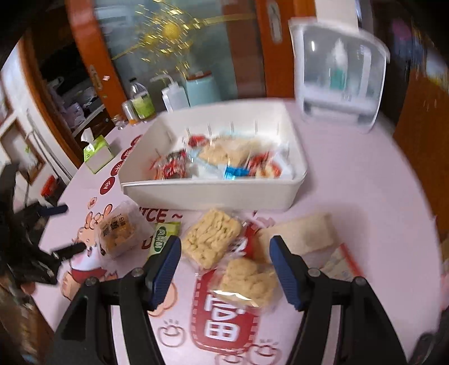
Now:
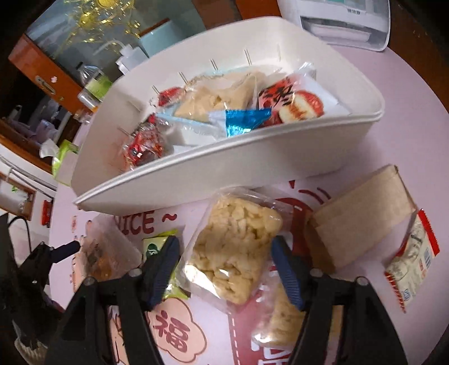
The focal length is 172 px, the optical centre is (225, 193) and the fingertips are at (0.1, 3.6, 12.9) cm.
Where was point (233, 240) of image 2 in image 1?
[212, 230]
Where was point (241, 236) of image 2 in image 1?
[217, 229]
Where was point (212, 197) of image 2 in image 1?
[207, 209]
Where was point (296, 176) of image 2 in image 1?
[256, 208]
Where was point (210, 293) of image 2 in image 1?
[190, 258]
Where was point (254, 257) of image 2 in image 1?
[220, 242]
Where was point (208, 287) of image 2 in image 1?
[191, 253]
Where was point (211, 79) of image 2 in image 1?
[226, 139]
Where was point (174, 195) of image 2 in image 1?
[184, 202]
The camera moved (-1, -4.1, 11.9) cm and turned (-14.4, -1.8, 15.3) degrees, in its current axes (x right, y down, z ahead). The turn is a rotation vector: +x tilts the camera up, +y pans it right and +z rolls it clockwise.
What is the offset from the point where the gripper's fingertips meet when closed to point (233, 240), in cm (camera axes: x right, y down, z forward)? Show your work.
Match in image 1: (212, 230)
Lens distortion: small
Without the rotation = (212, 230) rotated by (14.4, 1.8, -15.3) degrees = (222, 188)
Shift in y = 188 - 240 = -52 px
Pixels from centre = 188 - 193 = -5 px
Depth = (focal length * move down - pixels from centre * move ahead) / shift = (172 * (-4.1) - (-5) * 11.9) / (-52) = (-705.2 - (-59.5)) / (-52) = -645.7 / (-52) = 12.4 cm
Right of the camera = (x - centre x) * depth / focal length = (233 - 225) * 12.4 / 172 = 0.6 cm
Down from the camera = (y - centre y) * depth / focal length = (240 - 193) * 12.4 / 172 = 3.4 cm
From the fingertips = (right, down, depth) - fingertips = (0.6, 3.4, 12.4) - (0.1, 3.6, 12.9) = (0.5, -0.2, -0.5) cm
If I closed now, would that point be between the fingertips? yes
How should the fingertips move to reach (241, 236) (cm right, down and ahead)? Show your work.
Match in image 1: (217, 229)
Lens distortion: small
Without the rotation = (217, 229) rotated by (14.4, 1.8, -15.3) degrees = (226, 186)
Shift in y = 186 - 236 = -50 px
Pixels from centre = 186 - 193 = -7 px
Depth = (focal length * move down - pixels from centre * move ahead) / shift = (172 * (-4.1) - (-7) * 11.9) / (-50) = (-705.2 - (-83.3)) / (-50) = -621.9 / (-50) = 12.4 cm
Right of the camera = (x - centre x) * depth / focal length = (241 - 225) * 12.4 / 172 = 1.2 cm
Down from the camera = (y - centre y) * depth / focal length = (236 - 193) * 12.4 / 172 = 3.1 cm
From the fingertips = (right, down, depth) - fingertips = (1.2, 3.1, 12.4) - (0.1, 3.6, 12.9) = (1.1, -0.5, -0.5) cm
If I closed now, would that point be between the fingertips? yes
